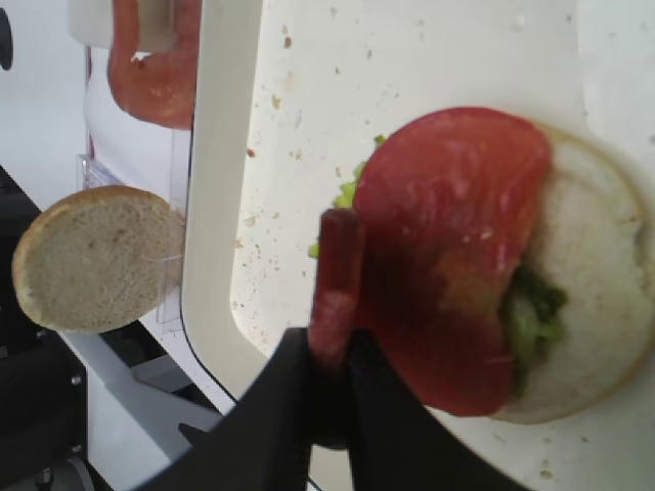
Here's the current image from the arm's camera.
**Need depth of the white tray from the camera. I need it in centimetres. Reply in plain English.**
20.5 centimeters, roughly.

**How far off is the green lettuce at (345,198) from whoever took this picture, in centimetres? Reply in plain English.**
Depth: 15.9 centimeters.

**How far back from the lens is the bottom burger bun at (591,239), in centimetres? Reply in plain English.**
Close to 12.2 centimeters.

